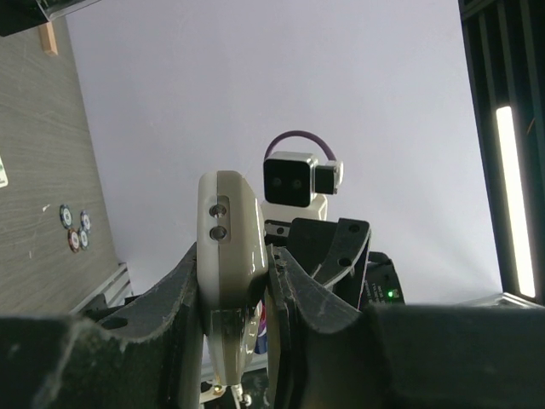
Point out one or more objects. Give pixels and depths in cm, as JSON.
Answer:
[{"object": "remote control", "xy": [230, 230], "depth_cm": 11.0}]

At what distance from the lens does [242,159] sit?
2.817 feet

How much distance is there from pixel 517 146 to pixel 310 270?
8.446 feet

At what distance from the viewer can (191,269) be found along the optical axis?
11.5 cm

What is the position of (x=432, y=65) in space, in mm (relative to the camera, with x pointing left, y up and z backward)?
(-390, 342, -925)

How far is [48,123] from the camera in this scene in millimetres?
563

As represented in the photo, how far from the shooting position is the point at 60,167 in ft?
1.89

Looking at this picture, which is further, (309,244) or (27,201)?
(27,201)

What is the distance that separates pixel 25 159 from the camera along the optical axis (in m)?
0.46

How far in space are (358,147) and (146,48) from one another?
0.54 meters

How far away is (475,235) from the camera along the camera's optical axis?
3.204ft

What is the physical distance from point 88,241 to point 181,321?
64.4 cm

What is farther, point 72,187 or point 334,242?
point 72,187

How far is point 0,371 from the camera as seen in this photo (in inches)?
1.13

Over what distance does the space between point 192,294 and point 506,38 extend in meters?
2.82

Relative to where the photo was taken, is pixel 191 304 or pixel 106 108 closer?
pixel 191 304

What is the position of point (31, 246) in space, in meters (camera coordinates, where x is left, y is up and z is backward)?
(0.303, -0.053, -0.438)

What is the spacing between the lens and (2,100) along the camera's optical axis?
0.43m
